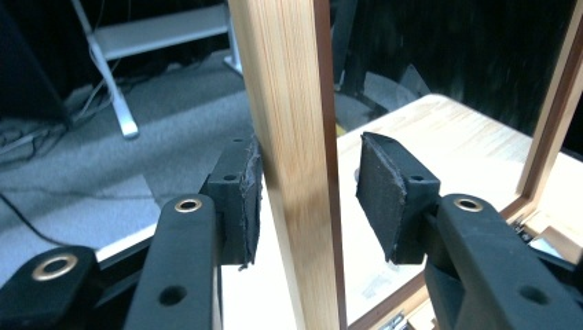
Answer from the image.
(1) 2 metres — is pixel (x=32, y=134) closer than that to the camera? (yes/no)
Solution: Yes
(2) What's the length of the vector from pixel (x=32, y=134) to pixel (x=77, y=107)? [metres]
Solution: Pixel (x=32, y=134) and pixel (x=77, y=107) sit about 0.25 metres from each other.
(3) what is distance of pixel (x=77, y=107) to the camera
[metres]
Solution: From the viewpoint of this photo, pixel (x=77, y=107) is 1.63 metres away.
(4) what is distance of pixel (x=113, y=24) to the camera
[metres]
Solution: The depth of pixel (x=113, y=24) is 1.62 metres.
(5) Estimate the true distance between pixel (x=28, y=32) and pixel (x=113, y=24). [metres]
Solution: The actual distance between pixel (x=28, y=32) and pixel (x=113, y=24) is close to 0.39 metres.
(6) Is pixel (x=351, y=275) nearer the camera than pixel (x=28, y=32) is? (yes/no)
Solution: Yes
